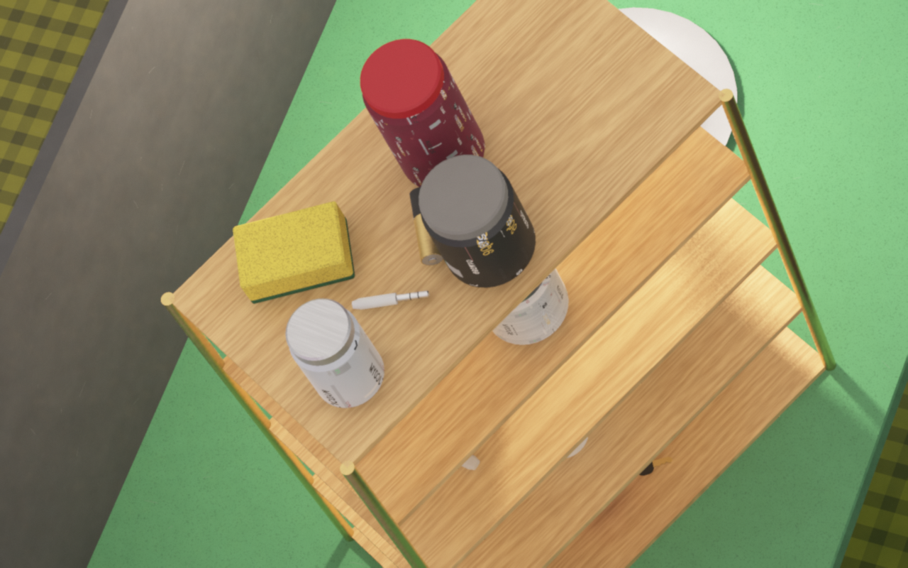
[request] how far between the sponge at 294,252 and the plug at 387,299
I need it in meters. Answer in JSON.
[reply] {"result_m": 0.10}
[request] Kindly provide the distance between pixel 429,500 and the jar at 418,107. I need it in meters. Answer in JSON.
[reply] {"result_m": 0.49}
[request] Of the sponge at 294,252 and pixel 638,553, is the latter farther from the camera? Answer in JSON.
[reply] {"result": true}
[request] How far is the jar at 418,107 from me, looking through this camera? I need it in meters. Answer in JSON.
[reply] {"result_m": 2.97}
